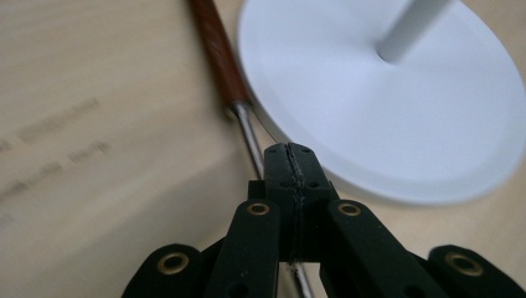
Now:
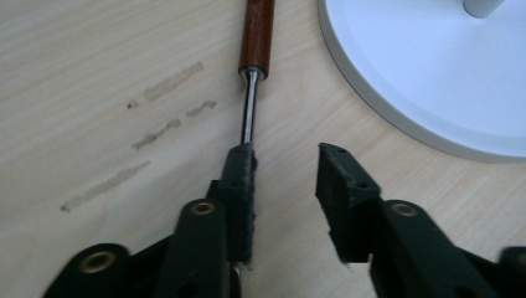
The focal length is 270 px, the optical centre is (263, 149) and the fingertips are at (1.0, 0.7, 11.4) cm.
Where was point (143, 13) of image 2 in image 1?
[35, 41]
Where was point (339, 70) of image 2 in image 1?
[253, 111]
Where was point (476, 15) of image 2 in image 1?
[388, 58]
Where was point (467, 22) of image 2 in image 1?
[379, 65]
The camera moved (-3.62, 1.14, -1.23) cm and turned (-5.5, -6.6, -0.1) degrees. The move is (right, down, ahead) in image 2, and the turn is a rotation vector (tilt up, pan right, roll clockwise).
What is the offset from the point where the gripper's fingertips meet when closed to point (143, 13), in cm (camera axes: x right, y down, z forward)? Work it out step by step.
Same point in image 1: (35, 41)
Lens distortion: small
Corrected for the turn = (35, 41) rotated by (5.5, 6.6, 0.1) degrees = (76, 20)
Shift in x = 76 - 143 = -67 px
Pixels from centre = 76 - 263 = -187 px
Depth = (focal length · move right - pixels from centre · move ahead) / shift = (270 · (-3.62) - (-187) · (-1.23)) / (-67) = (-977.4 - 230.01) / (-67) = -1207.41 / (-67) = 18.0 cm
Right of the camera = (x - centre x) · depth / focal length = (143 - 263) · 18.0 / 270 = -8.0 cm
Down from the camera = (y - centre y) · depth / focal length = (13 - 149) · 18.0 / 270 = -9.1 cm
From the fingertips = (right, down, depth) - fingertips = (-8.0, -9.1, 18.0) - (1.0, 0.7, 11.4) = (-9.0, -9.8, 6.6) cm
Between the fingers? no
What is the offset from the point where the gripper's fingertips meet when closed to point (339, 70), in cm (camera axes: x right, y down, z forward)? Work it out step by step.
Same point in image 1: (253, 111)
Lens distortion: small
Corrected for the turn = (253, 111) rotated by (5.5, 6.6, 0.1) degrees = (284, 84)
Shift in x = 284 - 339 = -55 px
Pixels from centre = 284 - 263 = 21 px
Depth = (focal length · move right - pixels from centre · move ahead) / shift = (270 · (-3.62) - 21 · (-1.23)) / (-55) = (-977.4 - (-25.83)) / (-55) = -951.57 / (-55) = 17.3 cm
Right of the camera = (x - centre x) · depth / focal length = (339 - 263) · 17.3 / 270 = 4.9 cm
Down from the camera = (y - centre y) · depth / focal length = (70 - 149) · 17.3 / 270 = -5.1 cm
From the fingertips = (right, down, depth) - fingertips = (4.9, -5.1, 17.3) - (1.0, 0.7, 11.4) = (3.9, -5.8, 5.9) cm
Between the fingers? no
